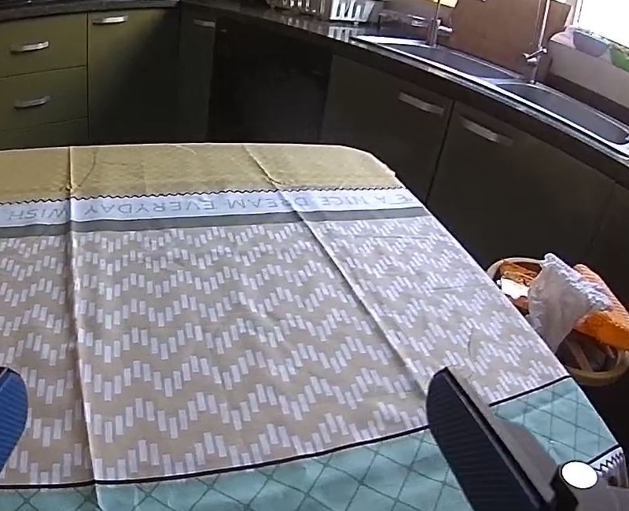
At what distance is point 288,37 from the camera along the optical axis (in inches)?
52.99

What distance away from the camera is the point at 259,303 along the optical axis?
40.7 centimetres

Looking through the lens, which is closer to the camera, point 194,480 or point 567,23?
point 194,480

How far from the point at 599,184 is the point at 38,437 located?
0.956m

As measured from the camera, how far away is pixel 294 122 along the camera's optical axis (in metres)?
1.442

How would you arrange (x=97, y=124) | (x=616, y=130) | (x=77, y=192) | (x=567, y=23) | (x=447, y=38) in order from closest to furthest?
(x=77, y=192) < (x=616, y=130) < (x=567, y=23) < (x=447, y=38) < (x=97, y=124)

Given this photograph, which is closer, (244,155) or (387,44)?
(244,155)

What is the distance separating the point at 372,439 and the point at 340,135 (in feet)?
3.621

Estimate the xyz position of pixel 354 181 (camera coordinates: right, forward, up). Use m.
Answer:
(0.055, 0.640, 0.097)

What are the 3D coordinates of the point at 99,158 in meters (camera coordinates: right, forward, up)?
(-0.277, 0.576, 0.127)

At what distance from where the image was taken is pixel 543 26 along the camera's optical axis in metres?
1.163

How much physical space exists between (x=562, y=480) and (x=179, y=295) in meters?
0.360

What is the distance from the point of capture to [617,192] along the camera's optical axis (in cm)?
79.3

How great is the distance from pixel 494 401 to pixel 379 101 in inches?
37.84

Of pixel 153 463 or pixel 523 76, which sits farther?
pixel 523 76

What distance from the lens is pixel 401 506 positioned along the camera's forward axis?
270mm

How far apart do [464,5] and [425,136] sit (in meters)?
0.671

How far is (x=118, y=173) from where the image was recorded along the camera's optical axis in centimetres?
54.8

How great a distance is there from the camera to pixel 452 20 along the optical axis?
1.447 meters

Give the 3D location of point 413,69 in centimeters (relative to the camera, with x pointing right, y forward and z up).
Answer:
(24.5, 107.0, 43.1)

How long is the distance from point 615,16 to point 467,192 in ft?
2.906

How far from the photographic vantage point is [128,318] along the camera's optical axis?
357 millimetres

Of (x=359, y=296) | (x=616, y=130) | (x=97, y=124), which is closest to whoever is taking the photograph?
(x=359, y=296)
